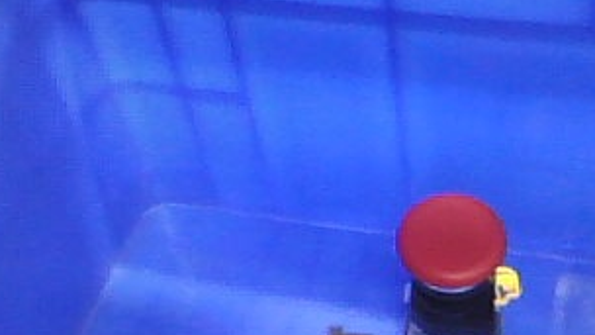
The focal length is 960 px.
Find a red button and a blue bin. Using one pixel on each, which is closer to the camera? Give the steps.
Red button: at (449, 239), depth ≈ 32.0 cm
Blue bin: at (128, 167), depth ≈ 41.1 cm
Compare the depths: 32.0 < 41.1
Answer: red button
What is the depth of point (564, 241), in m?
0.38
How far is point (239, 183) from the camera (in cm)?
41.2
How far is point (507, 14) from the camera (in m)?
0.31
